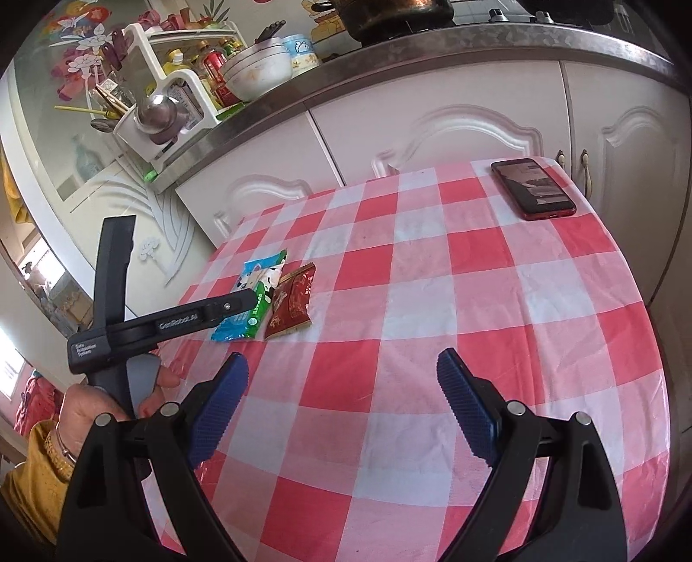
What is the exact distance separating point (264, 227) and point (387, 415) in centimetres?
38.8

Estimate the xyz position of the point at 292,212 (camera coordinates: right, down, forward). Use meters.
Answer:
(-0.087, -0.120, 0.444)

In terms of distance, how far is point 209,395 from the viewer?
0.255 ft

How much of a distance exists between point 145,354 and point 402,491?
7.55 inches

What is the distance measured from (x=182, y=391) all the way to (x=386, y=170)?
0.433 m

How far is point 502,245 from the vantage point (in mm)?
204

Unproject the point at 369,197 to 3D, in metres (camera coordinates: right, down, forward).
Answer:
(0.038, -0.120, 0.366)

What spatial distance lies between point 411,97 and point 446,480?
0.428 m

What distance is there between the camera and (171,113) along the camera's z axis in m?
0.349

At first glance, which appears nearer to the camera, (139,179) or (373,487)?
(373,487)

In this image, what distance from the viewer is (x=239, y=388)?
100 millimetres

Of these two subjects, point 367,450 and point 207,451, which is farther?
point 367,450

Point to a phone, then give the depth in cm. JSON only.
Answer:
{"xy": [534, 188], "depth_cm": 22.4}

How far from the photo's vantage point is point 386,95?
31.4 cm

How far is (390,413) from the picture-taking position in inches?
5.95

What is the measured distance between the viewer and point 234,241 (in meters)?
0.470

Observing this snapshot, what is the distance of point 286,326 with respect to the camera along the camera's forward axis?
233 mm

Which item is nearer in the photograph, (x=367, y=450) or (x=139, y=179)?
(x=367, y=450)
